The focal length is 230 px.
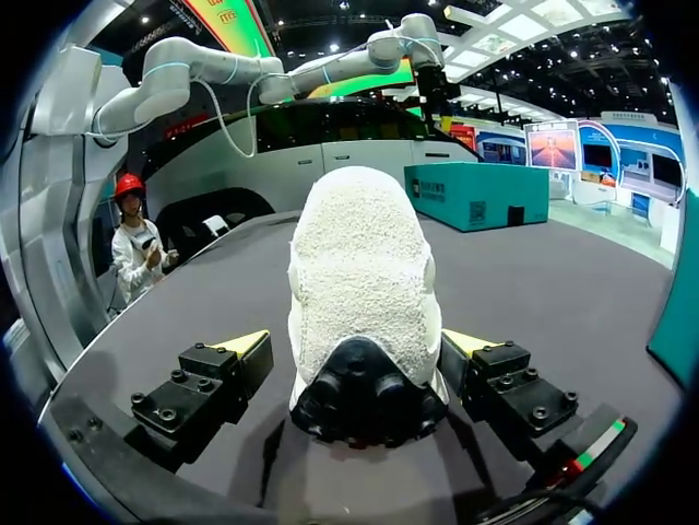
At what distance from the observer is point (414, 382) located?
68 mm

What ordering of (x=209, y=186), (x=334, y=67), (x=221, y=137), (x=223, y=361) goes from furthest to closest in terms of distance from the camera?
(x=209, y=186) > (x=221, y=137) > (x=334, y=67) > (x=223, y=361)

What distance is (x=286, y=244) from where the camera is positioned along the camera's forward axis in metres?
0.485

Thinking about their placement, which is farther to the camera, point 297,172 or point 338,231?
point 297,172

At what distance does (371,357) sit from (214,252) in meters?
0.561

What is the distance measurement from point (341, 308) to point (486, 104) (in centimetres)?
806.4

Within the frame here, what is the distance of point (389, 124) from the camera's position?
2.400 metres

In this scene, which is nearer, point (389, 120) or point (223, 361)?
point (223, 361)

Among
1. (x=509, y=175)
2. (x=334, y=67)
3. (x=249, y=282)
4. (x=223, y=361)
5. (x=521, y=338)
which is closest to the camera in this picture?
(x=223, y=361)

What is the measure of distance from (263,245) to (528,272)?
0.506 m

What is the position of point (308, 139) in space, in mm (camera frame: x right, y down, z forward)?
(-491, -1279, 2382)

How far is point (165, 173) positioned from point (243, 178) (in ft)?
3.936

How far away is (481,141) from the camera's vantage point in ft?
17.701

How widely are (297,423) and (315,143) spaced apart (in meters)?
2.614

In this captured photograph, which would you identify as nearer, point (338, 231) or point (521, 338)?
point (338, 231)

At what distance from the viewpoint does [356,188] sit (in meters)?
0.070

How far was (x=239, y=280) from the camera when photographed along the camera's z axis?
0.321 metres

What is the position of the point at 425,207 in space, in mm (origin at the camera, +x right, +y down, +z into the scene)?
(199, -122, 598)

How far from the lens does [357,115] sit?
2343 mm

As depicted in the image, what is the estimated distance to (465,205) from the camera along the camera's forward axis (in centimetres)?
41.2

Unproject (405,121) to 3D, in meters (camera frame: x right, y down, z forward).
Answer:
(0.640, -1.546, 2.393)

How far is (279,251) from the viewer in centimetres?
44.5

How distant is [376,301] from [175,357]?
214mm
